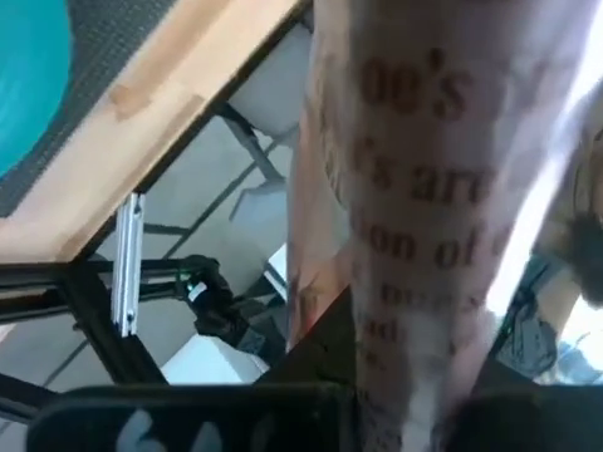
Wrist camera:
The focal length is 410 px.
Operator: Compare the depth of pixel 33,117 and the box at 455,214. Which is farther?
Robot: pixel 33,117
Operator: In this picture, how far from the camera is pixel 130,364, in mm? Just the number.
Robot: 422
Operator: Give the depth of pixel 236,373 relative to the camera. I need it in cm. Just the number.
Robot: 378.6
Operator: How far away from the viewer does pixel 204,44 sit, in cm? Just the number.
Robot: 35.5
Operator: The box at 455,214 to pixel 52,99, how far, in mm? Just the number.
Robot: 284
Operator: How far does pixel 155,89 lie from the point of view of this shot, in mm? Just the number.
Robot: 358
